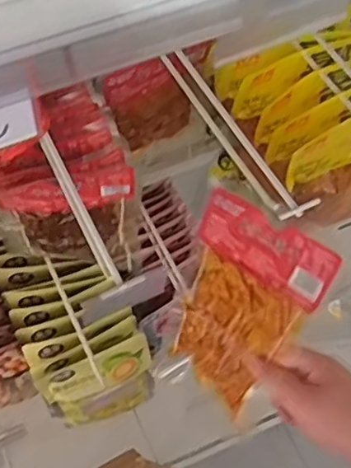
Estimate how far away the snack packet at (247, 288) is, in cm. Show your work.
Edges: (295, 226), (202, 381)
Actual size ≈ 18.2 cm
Size in the image = √((295 - 202)² + (381 - 226)²) = 181 px
Focal length ≈ 620 px
Distance = focal length × actual size / size in the image = 620 × 18.2 / 181 = 62.3 cm
